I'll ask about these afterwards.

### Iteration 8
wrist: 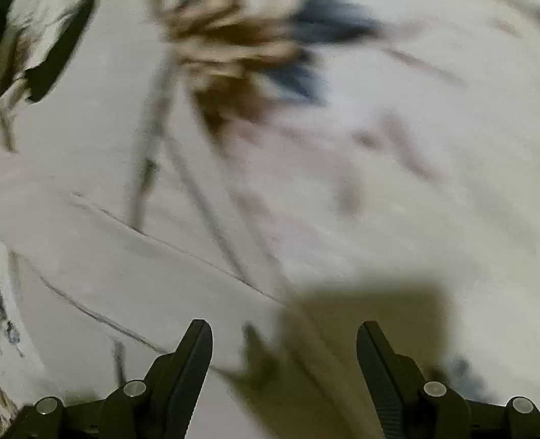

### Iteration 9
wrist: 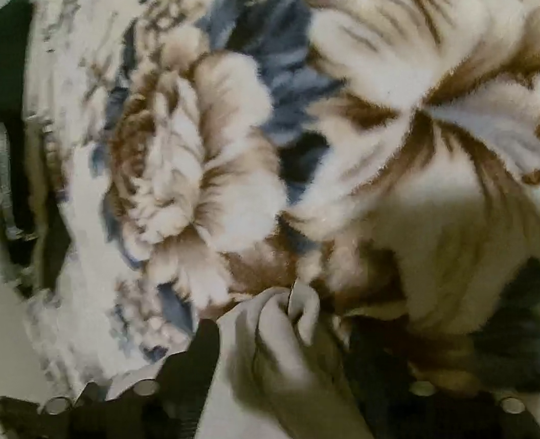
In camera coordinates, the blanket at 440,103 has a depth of one hundred six millimetres.
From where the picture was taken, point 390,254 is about one hundred twenty-eight millimetres away.
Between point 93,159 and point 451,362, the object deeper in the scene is point 93,159.
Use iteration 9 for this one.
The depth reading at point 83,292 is three hundred ninety-two millimetres.
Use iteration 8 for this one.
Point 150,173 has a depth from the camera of two hundred seven millimetres.
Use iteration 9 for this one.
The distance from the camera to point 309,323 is one hundred thirty-six millimetres.
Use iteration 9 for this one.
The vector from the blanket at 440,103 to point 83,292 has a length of four hundred sixty-eight millimetres.
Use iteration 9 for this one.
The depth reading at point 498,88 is ninety millimetres.
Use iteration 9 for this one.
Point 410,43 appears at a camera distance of one hundred eight millimetres.
